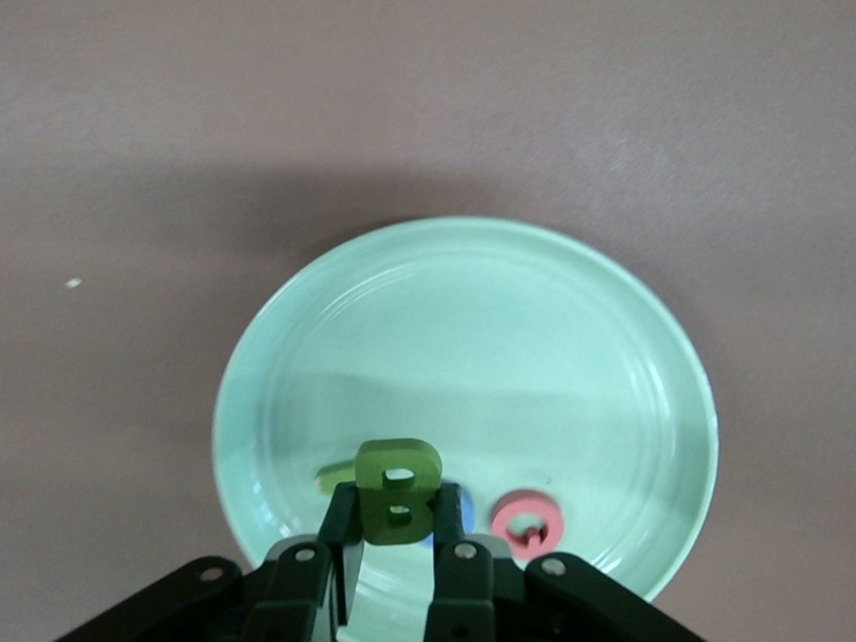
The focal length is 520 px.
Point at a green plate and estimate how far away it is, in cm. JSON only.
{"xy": [488, 340], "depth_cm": 21.5}
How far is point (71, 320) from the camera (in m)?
0.228
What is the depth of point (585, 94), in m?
0.193
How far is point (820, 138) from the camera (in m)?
0.192
